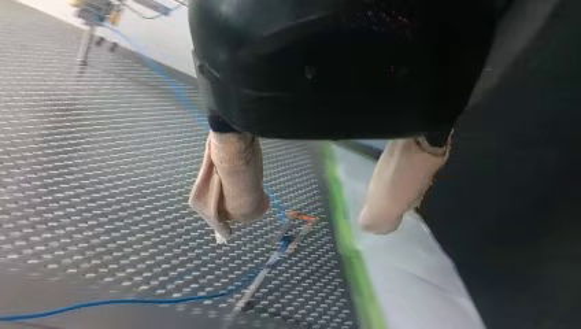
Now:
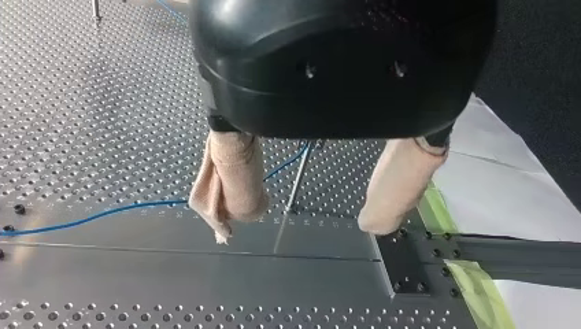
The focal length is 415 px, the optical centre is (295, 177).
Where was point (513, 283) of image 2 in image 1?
out of view
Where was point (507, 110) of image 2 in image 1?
[442, 235]
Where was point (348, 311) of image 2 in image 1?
out of view
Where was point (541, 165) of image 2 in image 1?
[467, 294]
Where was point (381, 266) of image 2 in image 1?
out of view
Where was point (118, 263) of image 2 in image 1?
out of view
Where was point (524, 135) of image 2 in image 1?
[454, 261]
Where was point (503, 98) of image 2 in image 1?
[440, 223]
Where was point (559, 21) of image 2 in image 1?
[498, 170]
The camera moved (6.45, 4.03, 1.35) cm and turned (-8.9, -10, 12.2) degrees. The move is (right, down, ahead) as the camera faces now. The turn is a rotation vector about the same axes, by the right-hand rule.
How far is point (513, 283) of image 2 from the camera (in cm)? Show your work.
Same point in image 1: out of view, so can't triangulate
Depth by eye ≈ 54.0 cm
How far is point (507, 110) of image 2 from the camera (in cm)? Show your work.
Same point in image 1: (442, 235)
Lens distortion: small
With the camera's turn undone = (442, 235) rotated by (8.9, 10, -12.2) degrees = (532, 130)
Shift in x = 532 - 507 = 25 px
Pixels from centre = 532 - 295 = 237 px
Depth = (focal length × move right - pixels from centre × move ahead) / shift = (415 × 6.45 - 237 × 1.35) / 25 = (2676.75 - 319.95) / 25 = 2356.8 / 25 = 94.3 cm
